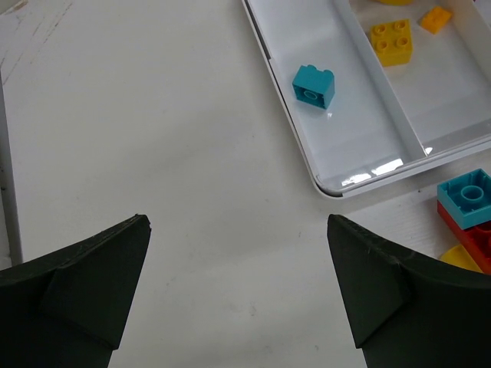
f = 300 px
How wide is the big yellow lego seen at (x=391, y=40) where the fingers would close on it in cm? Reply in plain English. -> Side to side, the width of the big yellow lego seen at (x=391, y=40) is about 3.2 cm.
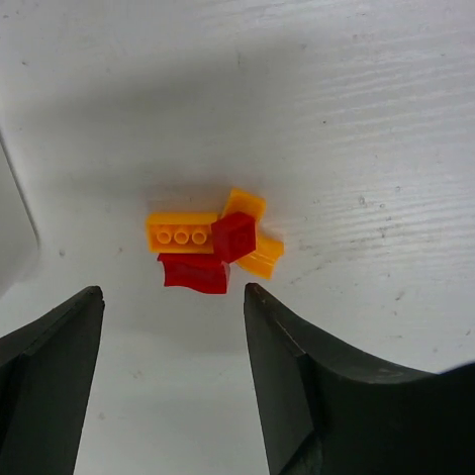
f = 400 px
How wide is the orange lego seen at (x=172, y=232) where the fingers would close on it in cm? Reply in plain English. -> Side to side, the width of the orange lego seen at (x=172, y=232) is about 1.8 cm.
